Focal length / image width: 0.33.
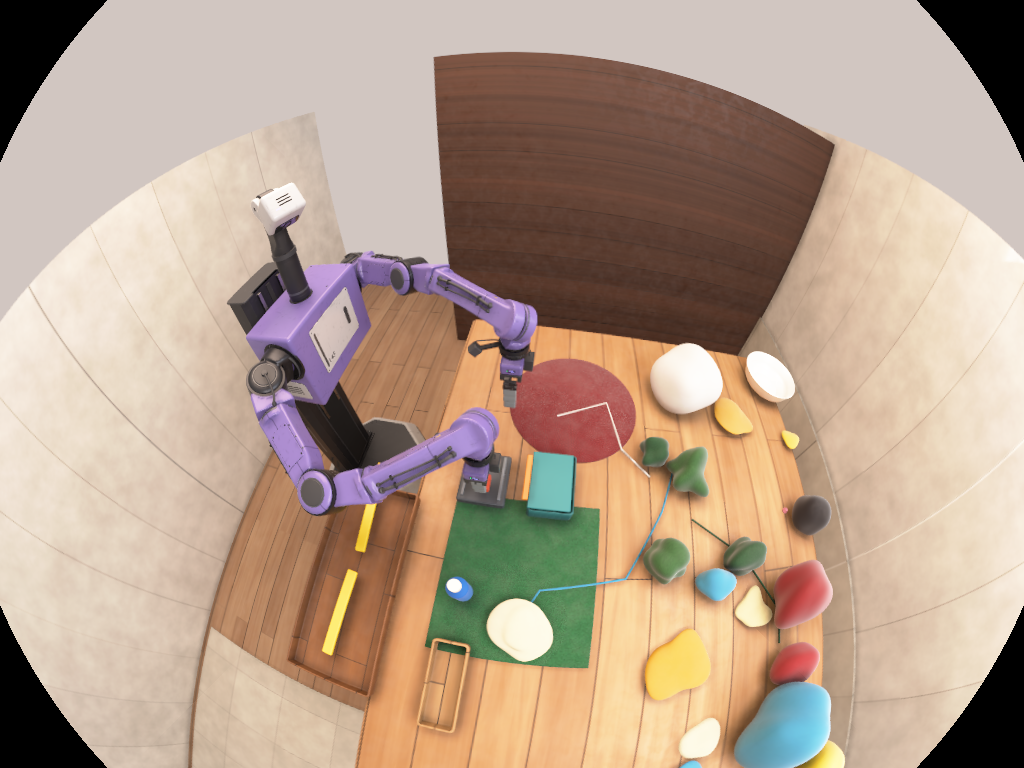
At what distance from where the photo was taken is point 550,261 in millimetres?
1731

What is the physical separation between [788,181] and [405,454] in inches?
79.03

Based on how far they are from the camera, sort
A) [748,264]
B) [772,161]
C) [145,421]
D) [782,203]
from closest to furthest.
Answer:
1. [145,421]
2. [772,161]
3. [782,203]
4. [748,264]

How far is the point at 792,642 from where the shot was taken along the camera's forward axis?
0.480m

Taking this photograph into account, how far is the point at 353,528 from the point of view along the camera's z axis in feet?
2.393

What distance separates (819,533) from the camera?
37.61 inches

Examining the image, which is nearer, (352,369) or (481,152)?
(481,152)

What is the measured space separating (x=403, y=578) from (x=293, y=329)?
0.629m

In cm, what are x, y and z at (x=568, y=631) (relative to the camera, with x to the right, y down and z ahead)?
(12.4, 54.1, 59.0)

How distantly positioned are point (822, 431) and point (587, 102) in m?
1.835

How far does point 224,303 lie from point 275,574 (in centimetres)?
136.3

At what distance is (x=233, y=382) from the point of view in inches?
51.87

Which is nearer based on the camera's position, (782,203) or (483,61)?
(483,61)

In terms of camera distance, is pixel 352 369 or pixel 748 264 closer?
pixel 748 264

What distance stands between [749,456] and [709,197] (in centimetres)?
122.9

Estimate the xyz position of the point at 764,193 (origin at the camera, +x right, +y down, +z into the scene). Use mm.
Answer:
(1265, -954, 1156)

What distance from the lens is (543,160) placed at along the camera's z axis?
1.312m

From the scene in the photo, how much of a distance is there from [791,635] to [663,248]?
1744mm

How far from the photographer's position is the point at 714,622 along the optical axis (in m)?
0.570

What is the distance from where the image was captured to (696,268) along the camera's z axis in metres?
1.585

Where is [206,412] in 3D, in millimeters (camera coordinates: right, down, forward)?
(-1467, 137, 1140)

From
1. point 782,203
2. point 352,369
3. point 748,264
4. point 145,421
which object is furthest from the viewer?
point 352,369

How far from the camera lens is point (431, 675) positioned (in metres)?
0.514
